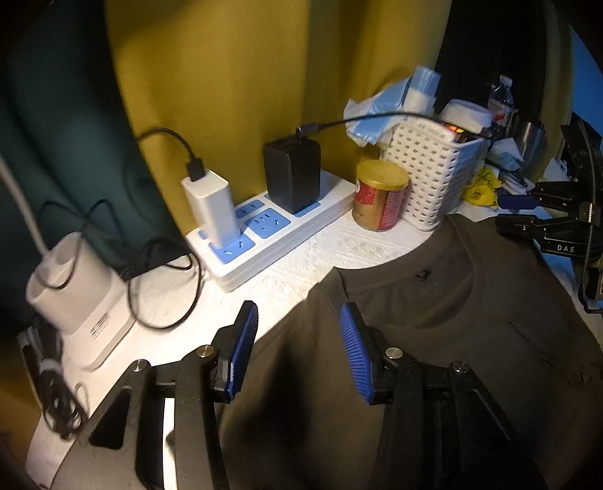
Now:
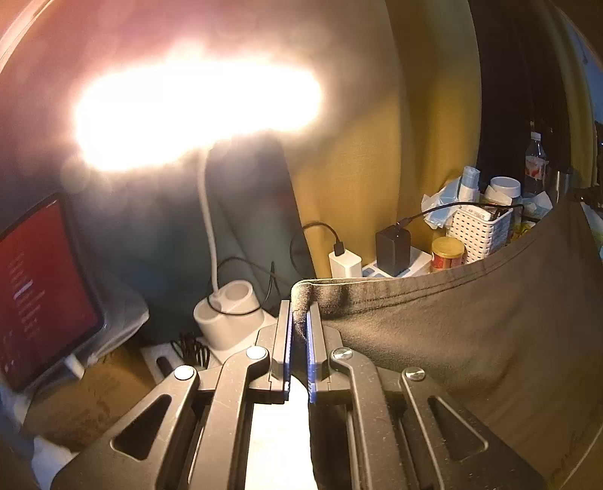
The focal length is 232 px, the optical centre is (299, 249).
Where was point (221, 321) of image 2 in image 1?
[49, 297]
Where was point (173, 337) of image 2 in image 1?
[32, 319]
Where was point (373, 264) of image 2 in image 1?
[263, 195]
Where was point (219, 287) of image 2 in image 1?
[50, 248]
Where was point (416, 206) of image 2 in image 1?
[335, 115]
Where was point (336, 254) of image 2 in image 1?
[193, 180]
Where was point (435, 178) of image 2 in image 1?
[369, 77]
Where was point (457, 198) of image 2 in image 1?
[401, 106]
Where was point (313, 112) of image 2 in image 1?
out of view
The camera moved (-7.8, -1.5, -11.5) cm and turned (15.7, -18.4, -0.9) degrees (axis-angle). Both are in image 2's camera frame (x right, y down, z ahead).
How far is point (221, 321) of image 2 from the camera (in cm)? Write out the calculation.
In image 1: (49, 297)
Lens distortion: too large to triangulate
Depth ~ 26.6 cm
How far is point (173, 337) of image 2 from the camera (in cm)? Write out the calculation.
In image 1: (32, 319)
Lens distortion: too large to triangulate
Depth ~ 29.9 cm
